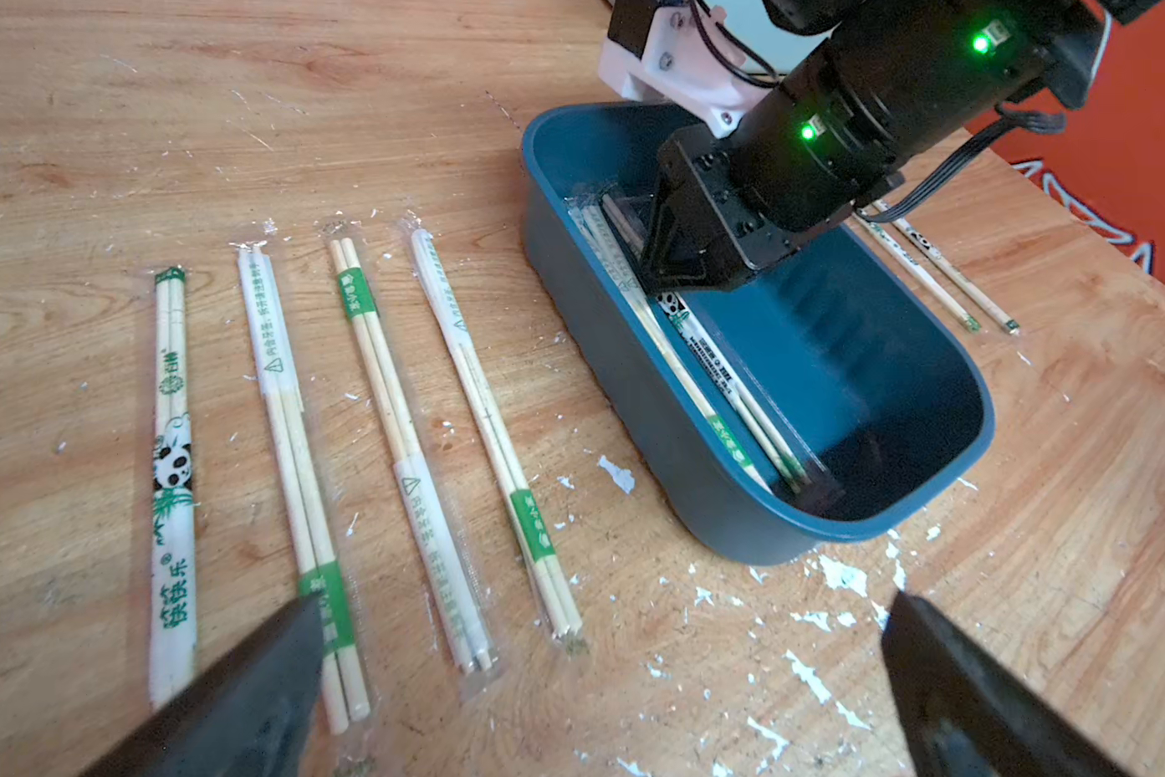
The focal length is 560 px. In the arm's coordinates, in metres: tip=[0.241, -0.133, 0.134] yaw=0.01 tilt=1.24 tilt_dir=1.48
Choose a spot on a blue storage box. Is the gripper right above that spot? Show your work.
Blue storage box: at (854, 360)
Spot straight below the gripper: (495, 743)
Offset right in the image ≈ 0.178 m
Offset up in the image ≈ 0.166 m
Image right, in the arm's axes = (cos(yaw), sin(yaw)) = (cos(0.01), sin(0.01)) = (1.000, 0.010)
Image up, in the arm's axes = (-sin(yaw), cos(yaw)) = (-0.010, 1.000)
Move = offset right * image right + offset up * image up = 0.178 * (1.000, 0.010) + 0.166 * (-0.010, 1.000) = (0.176, 0.168) m
Target = tip + move = (0.241, -0.133) + (0.176, 0.168) = (0.417, 0.035) m
Distance to move = sqrt(0.176^2 + 0.168^2) = 0.243 m
Lined up (within 0.02 m)? 0.243 >= 0.02, so no
